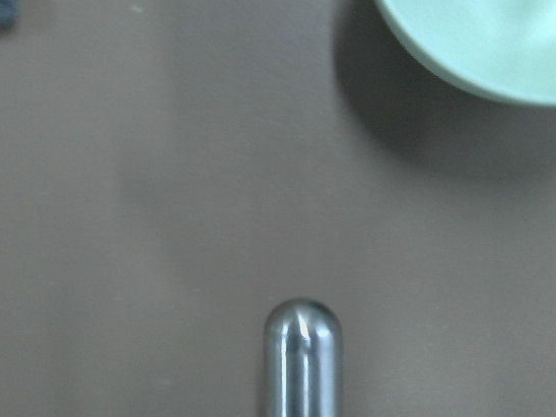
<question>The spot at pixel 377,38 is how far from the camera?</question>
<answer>Maybe 21.6 centimetres.</answer>
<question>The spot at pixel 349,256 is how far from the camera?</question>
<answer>Maybe 21.9 centimetres.</answer>
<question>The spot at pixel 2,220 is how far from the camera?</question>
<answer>Maybe 23.2 centimetres.</answer>
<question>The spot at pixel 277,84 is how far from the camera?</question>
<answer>Maybe 22.0 centimetres.</answer>
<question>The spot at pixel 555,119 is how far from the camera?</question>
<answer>Maybe 21.1 centimetres.</answer>
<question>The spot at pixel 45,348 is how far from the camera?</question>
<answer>Maybe 23.2 centimetres.</answer>
